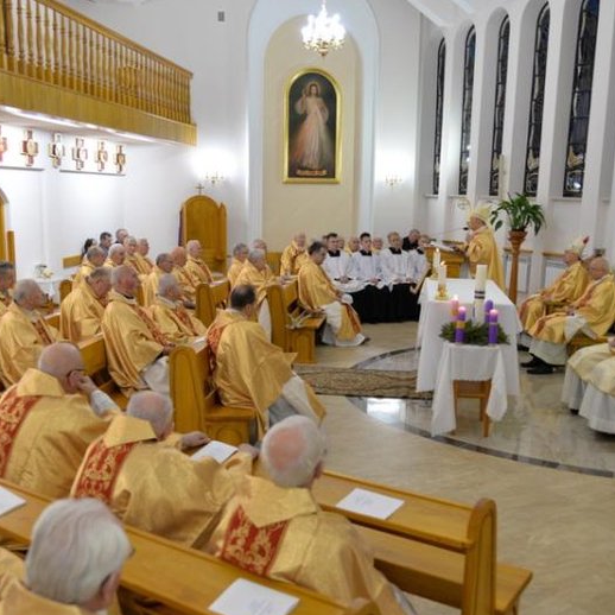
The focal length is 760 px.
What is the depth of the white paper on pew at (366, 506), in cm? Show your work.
Edges: (336, 507), (404, 501)
Physical size ≈ 28.3 cm
Size in the image = √((404 - 336)² + (507 - 501)²) = 68 px
Distance = focal length · physical size / size in the image = 760 · 28.3 / 68 = 316.3 cm
